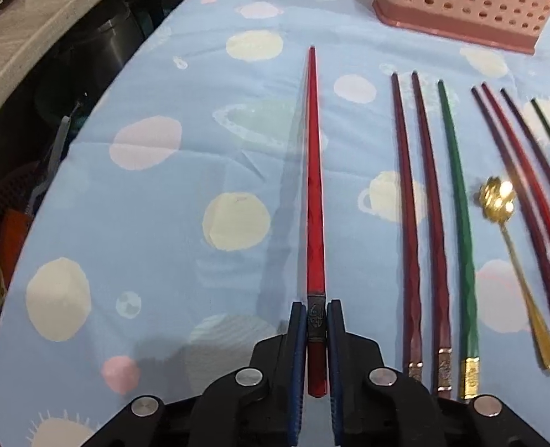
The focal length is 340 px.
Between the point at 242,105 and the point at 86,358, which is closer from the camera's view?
the point at 86,358

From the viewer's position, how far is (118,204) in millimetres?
181

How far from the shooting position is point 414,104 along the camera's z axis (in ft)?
0.700

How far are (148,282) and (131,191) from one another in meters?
0.056

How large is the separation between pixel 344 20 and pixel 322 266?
0.788ft

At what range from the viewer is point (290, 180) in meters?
0.185

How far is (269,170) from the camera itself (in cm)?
18.8

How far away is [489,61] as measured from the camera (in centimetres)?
24.1

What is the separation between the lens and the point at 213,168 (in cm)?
19.0

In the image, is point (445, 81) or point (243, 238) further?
point (445, 81)

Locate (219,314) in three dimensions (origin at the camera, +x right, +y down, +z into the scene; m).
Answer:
(-0.026, 0.042, 0.153)

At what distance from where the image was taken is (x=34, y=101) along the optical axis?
43.1cm

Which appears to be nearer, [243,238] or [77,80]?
[243,238]

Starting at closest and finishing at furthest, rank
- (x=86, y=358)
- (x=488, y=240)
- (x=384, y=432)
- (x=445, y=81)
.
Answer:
(x=384, y=432), (x=86, y=358), (x=488, y=240), (x=445, y=81)

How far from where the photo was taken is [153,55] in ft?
0.808

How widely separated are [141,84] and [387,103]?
180 mm

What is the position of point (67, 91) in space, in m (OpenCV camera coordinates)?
(-0.323, -0.197, 0.422)

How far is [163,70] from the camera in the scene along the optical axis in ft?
0.772

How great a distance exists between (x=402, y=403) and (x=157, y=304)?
126 millimetres

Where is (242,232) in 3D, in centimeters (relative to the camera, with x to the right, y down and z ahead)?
(-1.7, 0.4, 17.2)

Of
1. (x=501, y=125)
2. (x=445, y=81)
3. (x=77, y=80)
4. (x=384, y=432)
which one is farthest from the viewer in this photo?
(x=77, y=80)

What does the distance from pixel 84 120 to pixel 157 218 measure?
36.6cm

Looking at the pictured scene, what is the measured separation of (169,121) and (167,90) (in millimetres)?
34
